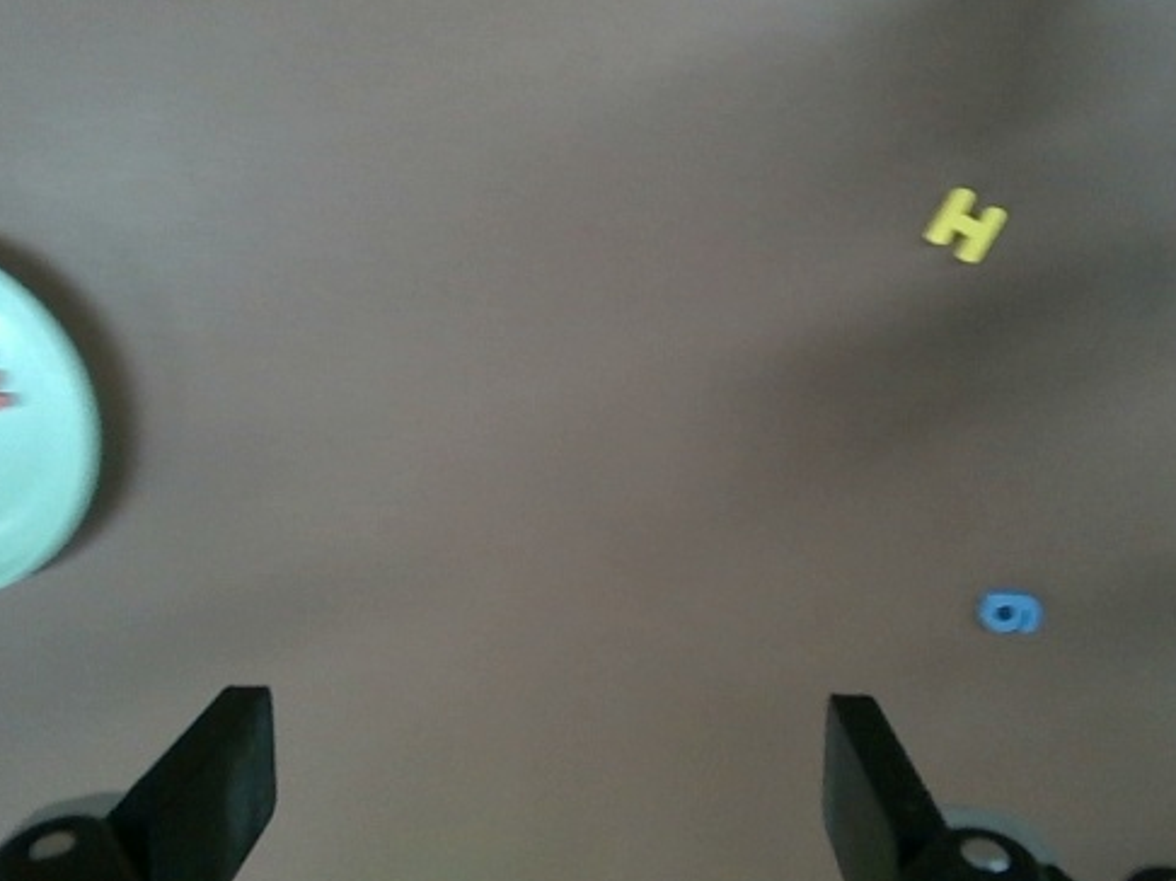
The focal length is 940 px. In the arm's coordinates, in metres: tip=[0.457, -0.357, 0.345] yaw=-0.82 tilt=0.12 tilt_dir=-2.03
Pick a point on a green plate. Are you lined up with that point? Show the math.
Green plate: at (42, 429)
Where the gripper would land: (561, 369)
Error right in the image ≈ -0.277 m
Error up in the image ≈ -0.022 m
Image right, in the arm's axes = (cos(yaw), sin(yaw)) = (cos(-0.82), sin(-0.82)) = (0.682, -0.731)
Image up, in the arm's axes = (-sin(yaw), cos(yaw)) = (0.731, 0.682)
Move = error right × image right + error up × image up = -0.277 × (0.682, -0.731) + (-0.022) × (0.731, 0.682) = (-0.205, 0.187) m
Target = tip + move = (0.457, -0.357) + (-0.205, 0.187) = (0.252, -0.170) m
Distance to move = √((-0.205)² + 0.187²) = 0.277 m
Lined up (within 0.02 m)? 0.277 ≥ 0.02, so no
